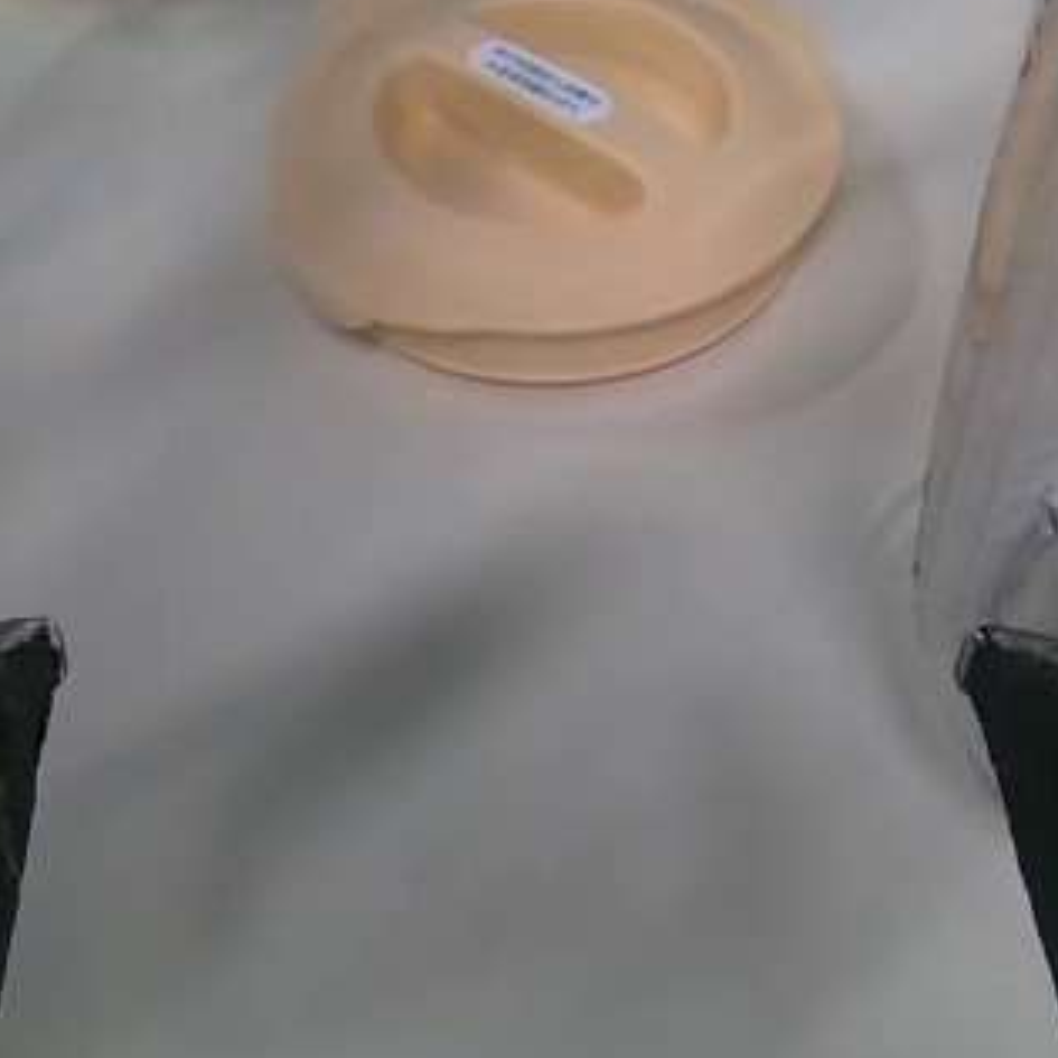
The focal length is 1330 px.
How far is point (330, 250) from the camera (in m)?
0.288
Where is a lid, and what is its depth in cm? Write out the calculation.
Position in the image: (555, 169)
Edges: (277, 169), (838, 169)
Size in the image = 838 - 277 = 561 px
Real size ≈ 12.4 cm
Depth = focal length · real size / size in the image = 1330 · 12.4 / 561 = 29.4 cm
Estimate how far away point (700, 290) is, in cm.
27.3
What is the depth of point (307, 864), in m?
0.224
